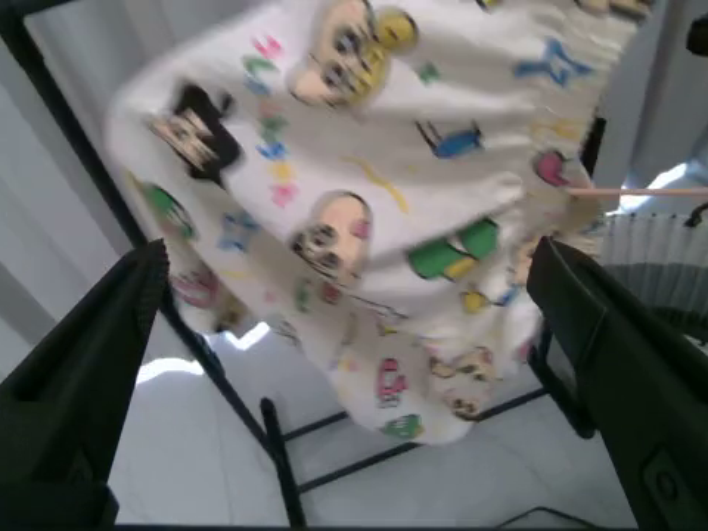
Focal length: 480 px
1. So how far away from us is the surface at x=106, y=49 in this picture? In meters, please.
0.864
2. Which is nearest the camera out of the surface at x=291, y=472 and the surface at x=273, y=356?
surface at x=291, y=472
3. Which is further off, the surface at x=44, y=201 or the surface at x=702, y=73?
surface at x=702, y=73
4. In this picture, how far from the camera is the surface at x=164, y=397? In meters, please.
1.320
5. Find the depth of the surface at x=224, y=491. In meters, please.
1.158
